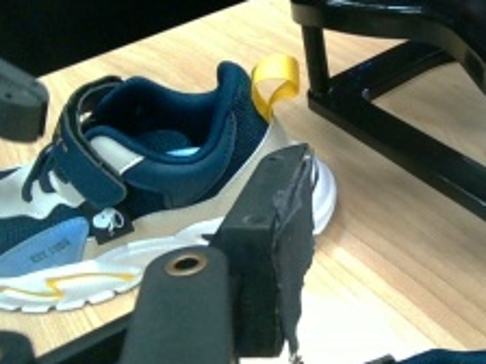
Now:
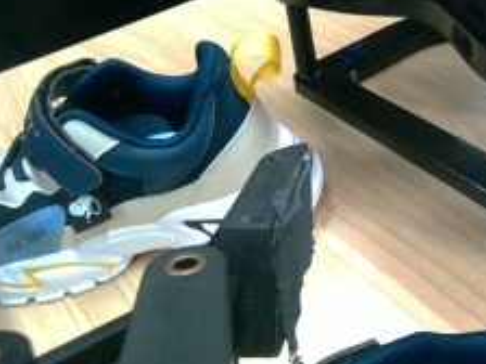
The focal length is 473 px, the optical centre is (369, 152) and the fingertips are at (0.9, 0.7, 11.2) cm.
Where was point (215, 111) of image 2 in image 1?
[236, 130]
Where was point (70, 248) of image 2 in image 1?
[92, 258]
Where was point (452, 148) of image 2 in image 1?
[460, 166]
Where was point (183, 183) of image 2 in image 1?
[202, 198]
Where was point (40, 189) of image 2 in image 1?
[65, 201]
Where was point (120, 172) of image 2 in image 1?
[143, 186]
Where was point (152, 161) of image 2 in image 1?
[174, 176]
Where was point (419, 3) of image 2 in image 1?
[433, 28]
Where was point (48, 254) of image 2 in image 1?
[70, 264]
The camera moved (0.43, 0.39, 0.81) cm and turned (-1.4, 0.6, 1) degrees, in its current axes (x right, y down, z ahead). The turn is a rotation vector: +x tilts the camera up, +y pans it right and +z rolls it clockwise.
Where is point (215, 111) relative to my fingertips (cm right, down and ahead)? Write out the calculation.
Same point in image 1: (236, 130)
Lens distortion: small
With the camera's turn undone = (236, 130) rotated by (1.4, -0.6, -1) degrees = (230, 121)
Shift in x = 230 - 215 = 15 px
Pixels from centre = 230 - 369 = -139 px
Depth = (focal length × move right - pixels from centre × move ahead) / shift = (473 × 0.43 - (-139) × 0.81) / 15 = (203.39 - (-112.59)) / 15 = 315.98 / 15 = 21.1 cm
Right of the camera = (x - centre x) × depth / focal length = (215 - 369) × 21.1 / 473 = -6.9 cm
Down from the camera = (y - centre y) × depth / focal length = (111 - 152) × 21.1 / 473 = -1.8 cm
From the fingertips = (right, down, depth) - fingertips = (-6.9, -1.8, 21.1) - (0.9, 0.7, 11.2) = (-7.8, -2.5, 9.9) cm
Between the fingers? no
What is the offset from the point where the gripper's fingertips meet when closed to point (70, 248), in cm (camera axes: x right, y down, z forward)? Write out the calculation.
Same point in image 1: (92, 258)
Lens distortion: small
With the camera's turn undone = (92, 258) rotated by (1.4, -0.6, -1) degrees = (89, 251)
Shift in x = 89 - 70 = 19 px
Pixels from centre = 89 - 369 = -280 px
Depth = (focal length × move right - pixels from centre × move ahead) / shift = (473 × 0.43 - (-280) × 0.81) / 19 = (203.39 - (-226.8)) / 19 = 430.19 / 19 = 22.6 cm
Right of the camera = (x - centre x) × depth / focal length = (70 - 369) × 22.6 / 473 = -14.3 cm
Down from the camera = (y - centre y) × depth / focal length = (248 - 152) × 22.6 / 473 = 4.6 cm
From the fingertips = (right, down, depth) - fingertips = (-14.3, 4.6, 22.6) - (0.9, 0.7, 11.2) = (-15.2, 3.9, 11.4) cm
Between the fingers? no
